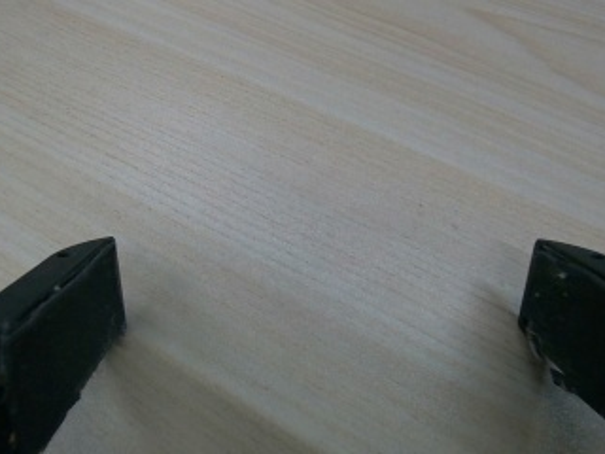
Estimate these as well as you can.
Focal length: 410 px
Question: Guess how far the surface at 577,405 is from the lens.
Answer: Maybe 3.6 in.

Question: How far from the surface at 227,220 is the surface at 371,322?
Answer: Roughly 1.8 in.

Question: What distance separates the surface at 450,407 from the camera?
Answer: Depth: 3.5 in.

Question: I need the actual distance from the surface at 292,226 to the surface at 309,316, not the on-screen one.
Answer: Looks like 1.0 in.

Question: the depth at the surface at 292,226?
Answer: About 4.3 in.

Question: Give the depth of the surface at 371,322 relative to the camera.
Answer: Roughly 3.8 in.

